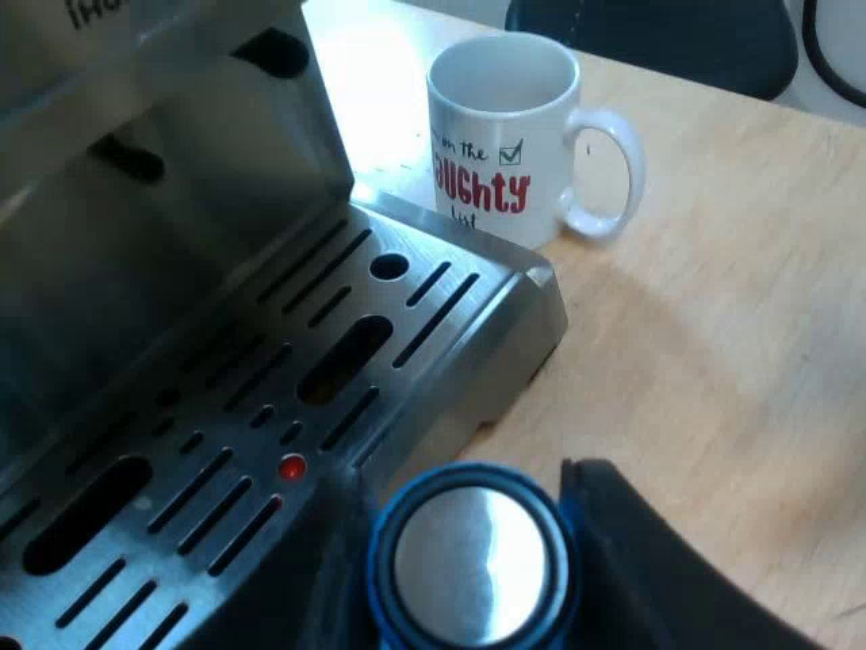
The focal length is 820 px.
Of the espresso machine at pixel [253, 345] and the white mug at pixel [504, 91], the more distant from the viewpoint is the white mug.
